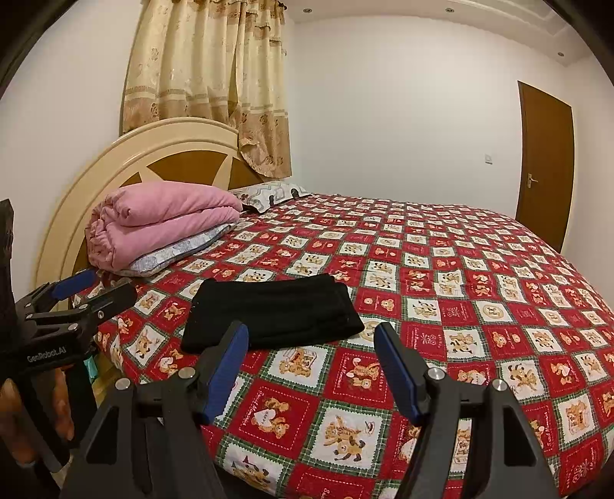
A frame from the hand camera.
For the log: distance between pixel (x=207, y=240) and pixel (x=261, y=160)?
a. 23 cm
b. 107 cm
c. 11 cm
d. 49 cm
b. 107 cm
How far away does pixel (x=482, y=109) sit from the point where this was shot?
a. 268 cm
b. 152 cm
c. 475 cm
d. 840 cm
b. 152 cm
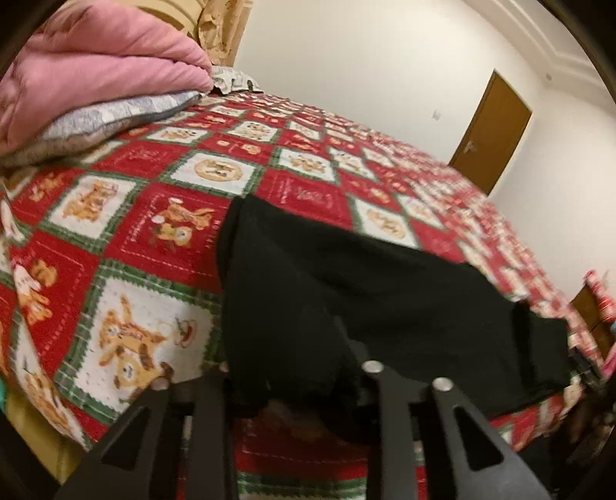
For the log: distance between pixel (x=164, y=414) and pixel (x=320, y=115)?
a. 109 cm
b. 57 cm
a. 109 cm
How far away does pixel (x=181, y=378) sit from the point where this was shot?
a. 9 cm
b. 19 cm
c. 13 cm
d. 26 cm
a. 9 cm
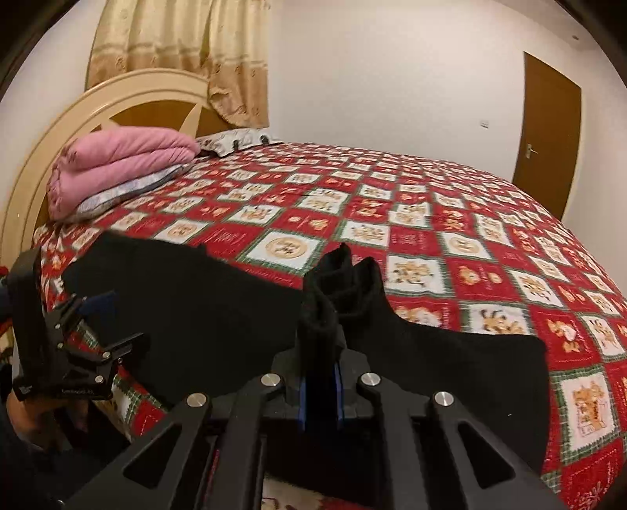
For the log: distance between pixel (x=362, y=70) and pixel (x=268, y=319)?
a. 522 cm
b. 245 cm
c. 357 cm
b. 245 cm
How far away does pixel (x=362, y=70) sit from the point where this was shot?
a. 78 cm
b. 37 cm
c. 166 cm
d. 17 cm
c. 166 cm
